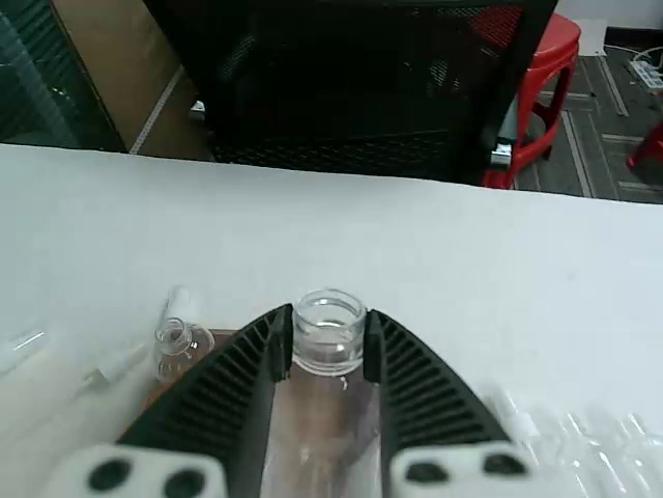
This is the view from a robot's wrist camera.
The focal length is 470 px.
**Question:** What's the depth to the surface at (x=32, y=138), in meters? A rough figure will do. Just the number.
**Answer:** 0.97

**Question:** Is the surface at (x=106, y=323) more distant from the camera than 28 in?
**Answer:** No.

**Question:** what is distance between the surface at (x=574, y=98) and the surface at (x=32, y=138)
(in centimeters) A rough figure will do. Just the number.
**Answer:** 182

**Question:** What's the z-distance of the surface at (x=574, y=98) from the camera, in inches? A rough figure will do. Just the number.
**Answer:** 73

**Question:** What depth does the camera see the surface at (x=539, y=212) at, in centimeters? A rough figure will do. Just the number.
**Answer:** 48

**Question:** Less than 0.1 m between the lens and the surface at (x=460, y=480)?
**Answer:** Yes.

